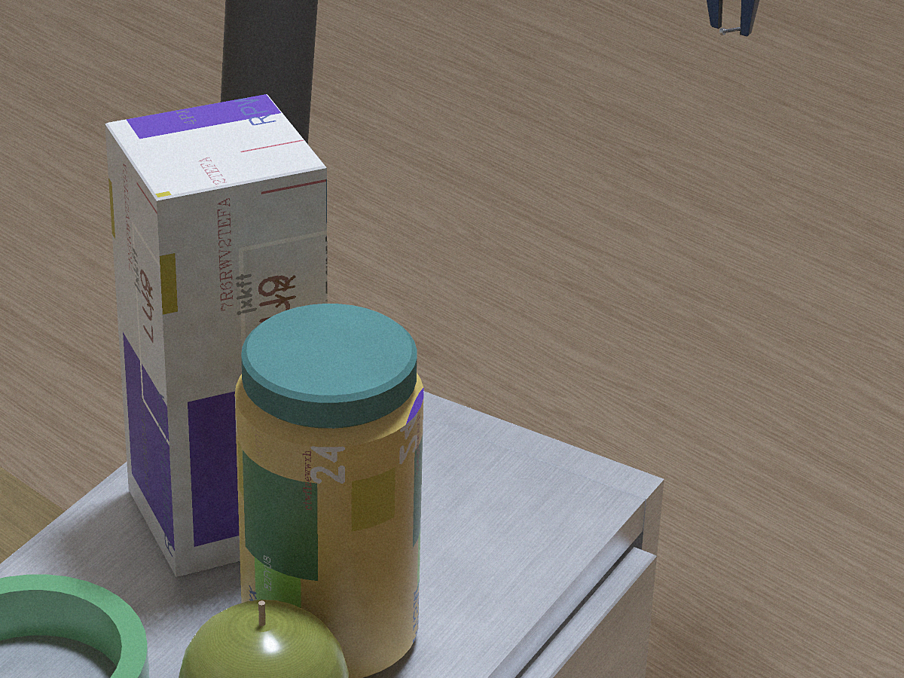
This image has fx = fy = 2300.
closer to camera: the jar at (333, 475) or the surface at (751, 142)? the jar at (333, 475)
Which one is closer to the lens, the surface at (799, 181) or the surface at (297, 386), in this image? the surface at (297, 386)
camera to the box at (198, 295) distance pls 0.90 meters
Estimate the distance between the camera and the surface at (266, 135). 0.92 meters
